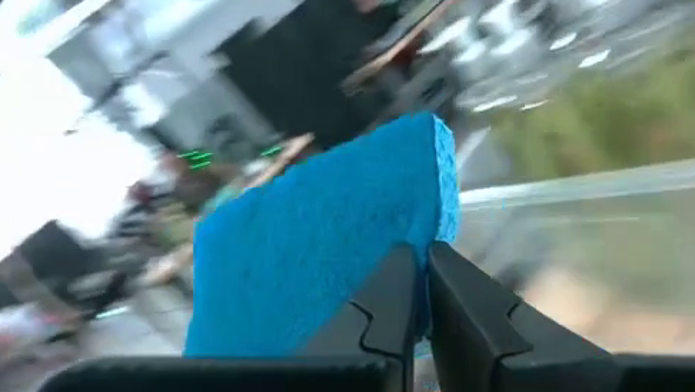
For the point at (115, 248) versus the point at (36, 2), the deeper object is the point at (36, 2).
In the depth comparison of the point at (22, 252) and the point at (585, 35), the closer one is the point at (585, 35).
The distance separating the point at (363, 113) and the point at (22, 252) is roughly 267 cm.
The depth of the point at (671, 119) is 24 cm.
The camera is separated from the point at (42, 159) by 377 cm.
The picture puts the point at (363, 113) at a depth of 408 cm.
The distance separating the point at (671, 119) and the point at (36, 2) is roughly 473 cm.
